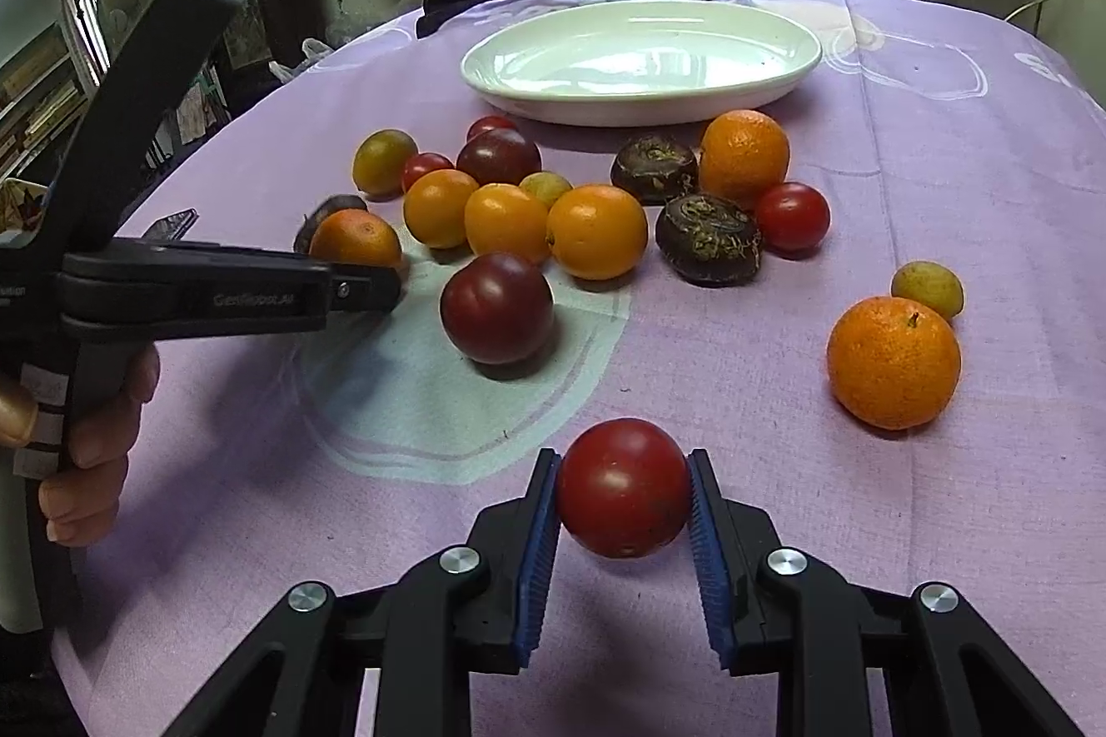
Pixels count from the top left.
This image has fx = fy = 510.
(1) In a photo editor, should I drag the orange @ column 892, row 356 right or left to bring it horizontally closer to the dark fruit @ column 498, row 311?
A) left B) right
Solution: A)
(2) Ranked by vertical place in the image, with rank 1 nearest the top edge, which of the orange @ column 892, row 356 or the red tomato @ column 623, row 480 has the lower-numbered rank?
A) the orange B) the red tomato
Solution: A)
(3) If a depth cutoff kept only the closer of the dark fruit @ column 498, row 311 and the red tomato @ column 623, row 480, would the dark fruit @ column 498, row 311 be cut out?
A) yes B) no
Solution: A)
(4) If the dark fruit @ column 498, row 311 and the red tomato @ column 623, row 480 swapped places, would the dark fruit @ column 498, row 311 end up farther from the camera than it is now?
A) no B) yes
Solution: A)
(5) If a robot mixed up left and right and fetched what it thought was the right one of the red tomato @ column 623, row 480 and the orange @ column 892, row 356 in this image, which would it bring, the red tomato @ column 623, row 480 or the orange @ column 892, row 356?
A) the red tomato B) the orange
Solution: A)
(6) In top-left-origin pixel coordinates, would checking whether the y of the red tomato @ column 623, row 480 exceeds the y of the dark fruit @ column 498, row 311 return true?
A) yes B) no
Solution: A)
